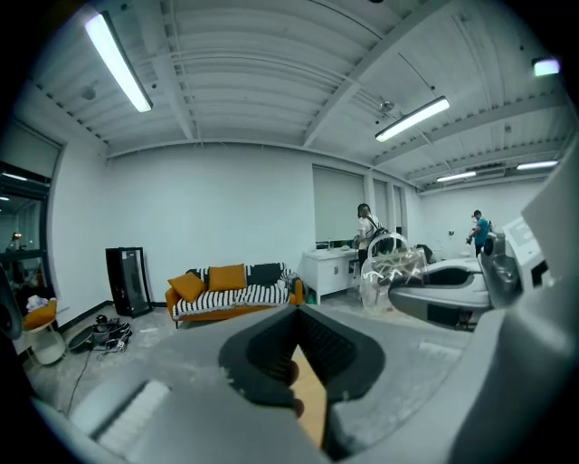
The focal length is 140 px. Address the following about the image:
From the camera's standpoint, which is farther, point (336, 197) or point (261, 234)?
point (336, 197)

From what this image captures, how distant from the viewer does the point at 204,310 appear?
124.1 cm

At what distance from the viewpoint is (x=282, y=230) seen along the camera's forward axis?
7.213 feet

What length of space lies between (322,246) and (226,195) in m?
1.90

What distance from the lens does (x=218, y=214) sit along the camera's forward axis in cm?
186.9

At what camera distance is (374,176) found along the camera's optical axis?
9.672 feet

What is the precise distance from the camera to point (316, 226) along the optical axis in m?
2.52

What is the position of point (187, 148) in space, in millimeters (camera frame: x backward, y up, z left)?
(-1649, 1392, 1701)

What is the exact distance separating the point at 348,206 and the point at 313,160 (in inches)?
47.52

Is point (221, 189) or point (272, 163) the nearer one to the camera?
point (221, 189)

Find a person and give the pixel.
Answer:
(367, 230)

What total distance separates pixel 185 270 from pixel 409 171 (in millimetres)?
5443

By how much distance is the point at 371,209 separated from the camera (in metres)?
2.89

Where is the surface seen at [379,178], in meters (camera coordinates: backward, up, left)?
(-3.007, 1.422, -2.197)

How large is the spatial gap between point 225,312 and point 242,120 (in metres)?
2.55

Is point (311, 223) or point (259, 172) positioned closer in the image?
point (259, 172)

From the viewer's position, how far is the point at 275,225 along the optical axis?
215.7cm

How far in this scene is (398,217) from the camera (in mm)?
3419
